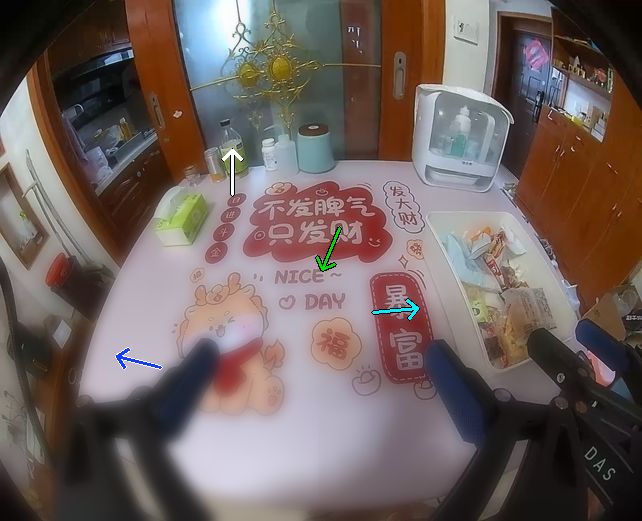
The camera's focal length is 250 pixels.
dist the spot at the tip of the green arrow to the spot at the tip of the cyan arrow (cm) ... 19.2
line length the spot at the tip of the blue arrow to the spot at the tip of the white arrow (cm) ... 63.3
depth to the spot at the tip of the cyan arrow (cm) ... 40.6
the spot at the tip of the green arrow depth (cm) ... 47.3
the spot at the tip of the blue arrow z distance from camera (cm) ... 36.2
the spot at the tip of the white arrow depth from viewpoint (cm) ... 64.8
